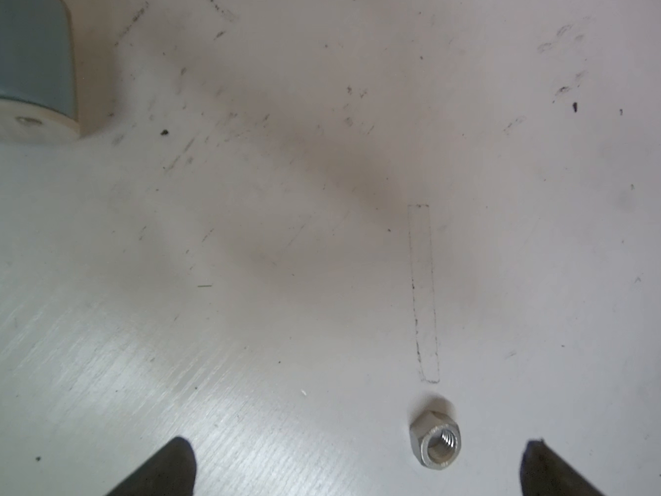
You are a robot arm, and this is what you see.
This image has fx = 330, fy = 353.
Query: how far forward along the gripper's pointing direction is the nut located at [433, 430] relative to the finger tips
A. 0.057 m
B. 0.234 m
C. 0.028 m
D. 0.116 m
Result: A
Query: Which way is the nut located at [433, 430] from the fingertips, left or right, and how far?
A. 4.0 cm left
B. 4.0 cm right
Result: B
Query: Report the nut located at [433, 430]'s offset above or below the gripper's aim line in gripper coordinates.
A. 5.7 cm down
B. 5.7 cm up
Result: A
